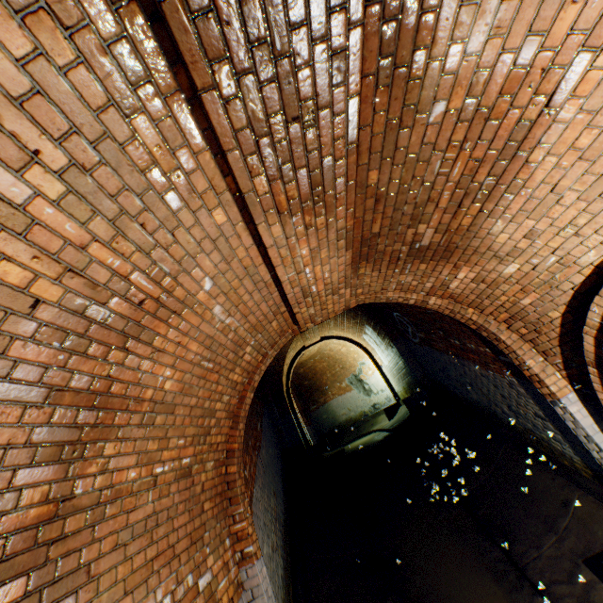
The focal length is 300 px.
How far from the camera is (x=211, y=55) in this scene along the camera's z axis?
3.97ft

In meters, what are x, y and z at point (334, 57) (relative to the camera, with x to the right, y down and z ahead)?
(0.16, -1.15, 1.43)

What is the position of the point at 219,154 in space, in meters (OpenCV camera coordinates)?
(-0.46, -0.83, 1.70)

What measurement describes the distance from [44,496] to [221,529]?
97.8 inches

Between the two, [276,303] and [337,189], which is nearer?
[337,189]

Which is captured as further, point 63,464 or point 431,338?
point 431,338

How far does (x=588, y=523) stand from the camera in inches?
158

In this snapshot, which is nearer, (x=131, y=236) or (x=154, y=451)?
(x=131, y=236)

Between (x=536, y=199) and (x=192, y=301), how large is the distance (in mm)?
2841

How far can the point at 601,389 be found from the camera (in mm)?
2996

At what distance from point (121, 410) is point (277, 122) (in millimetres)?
2046

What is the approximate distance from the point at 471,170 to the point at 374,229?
3.16 feet

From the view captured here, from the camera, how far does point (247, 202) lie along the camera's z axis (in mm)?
1939

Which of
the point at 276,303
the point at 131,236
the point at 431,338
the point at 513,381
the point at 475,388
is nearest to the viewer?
the point at 131,236

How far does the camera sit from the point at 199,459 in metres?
3.20

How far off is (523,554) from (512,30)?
19.4 feet

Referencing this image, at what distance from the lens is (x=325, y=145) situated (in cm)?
183

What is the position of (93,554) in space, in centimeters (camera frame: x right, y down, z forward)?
(-124, 151, 180)

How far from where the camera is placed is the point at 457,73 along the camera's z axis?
5.63 feet

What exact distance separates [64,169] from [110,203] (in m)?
0.24

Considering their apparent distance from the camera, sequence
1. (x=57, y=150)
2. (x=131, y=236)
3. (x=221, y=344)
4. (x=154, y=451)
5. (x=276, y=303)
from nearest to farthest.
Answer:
(x=57, y=150) < (x=131, y=236) < (x=154, y=451) < (x=221, y=344) < (x=276, y=303)

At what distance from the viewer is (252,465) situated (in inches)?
213

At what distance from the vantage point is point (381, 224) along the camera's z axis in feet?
9.78
